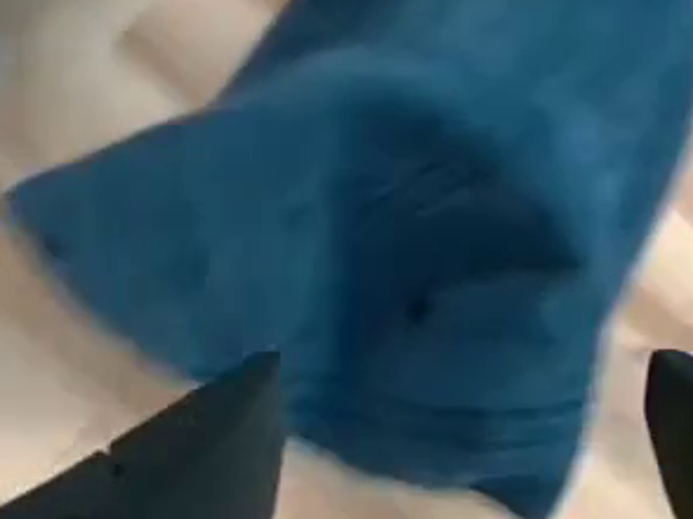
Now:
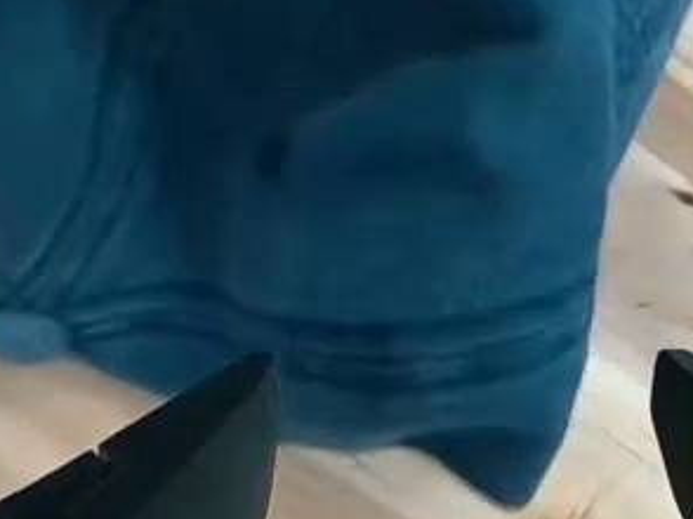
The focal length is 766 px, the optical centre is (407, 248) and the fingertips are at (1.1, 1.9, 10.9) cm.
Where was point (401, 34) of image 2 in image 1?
[507, 258]
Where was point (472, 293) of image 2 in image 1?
[525, 396]
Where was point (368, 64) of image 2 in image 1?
[486, 270]
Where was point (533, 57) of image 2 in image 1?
[576, 280]
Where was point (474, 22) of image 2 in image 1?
[547, 256]
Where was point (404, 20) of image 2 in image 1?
[509, 251]
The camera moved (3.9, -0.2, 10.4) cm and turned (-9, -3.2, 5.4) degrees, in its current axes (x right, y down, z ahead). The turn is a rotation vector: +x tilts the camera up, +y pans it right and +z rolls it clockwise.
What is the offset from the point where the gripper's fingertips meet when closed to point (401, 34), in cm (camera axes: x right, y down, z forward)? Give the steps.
Match in image 1: (507, 258)
Lens distortion: small
Without the rotation = (507, 258) rotated by (9, 3.2, -5.4) degrees = (547, 125)
Parallax in x = 547 - 401 = 146 px
Pixels from centre = 547 - 407 = 140 px
Depth = (focal length × move right - pixels from centre × move ahead) / parallax = (766 × 3.9 - 140 × 10.4) / 146 = (2987.4 - 1456) / 146 = 1531.4 / 146 = 10.5 cm
Right of the camera = (x - centre x) × depth / focal length = (401 - 407) × 10.5 / 766 = -0.1 cm
Down from the camera = (y - centre y) × depth / focal length = (34 - 248) × 10.5 / 766 = -2.9 cm
Offset = (right, down, depth) - fingertips = (-0.1, -2.9, 10.5) - (1.1, 1.9, 10.9) = (-1.2, -4.8, -0.4) cm
Between the fingers? no
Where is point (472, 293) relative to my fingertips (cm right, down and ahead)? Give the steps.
Match in image 1: (525, 396)
Lens distortion: small
Without the rotation = (525, 396) rotated by (9, 3.2, -5.4) degrees = (575, 261)
Parallax in x = 575 - 472 = 103 px
Pixels from centre = 575 - 407 = 168 px
Depth = (focal length × move right - pixels from centre × move ahead) / parallax = (766 × 3.9 - 168 × 10.4) / 103 = (2987.4 - 1747.2) / 103 = 1240.2 / 103 = 12.0 cm
Right of the camera = (x - centre x) × depth / focal length = (472 - 407) × 12.0 / 766 = 1.0 cm
Down from the camera = (y - centre y) × depth / focal length = (293 - 248) × 12.0 / 766 = 0.7 cm
Offset = (right, down, depth) - fingertips = (1.0, 0.7, 12.0) - (1.1, 1.9, 10.9) = (-0.1, -1.2, 1.1) cm
Between the fingers? maybe
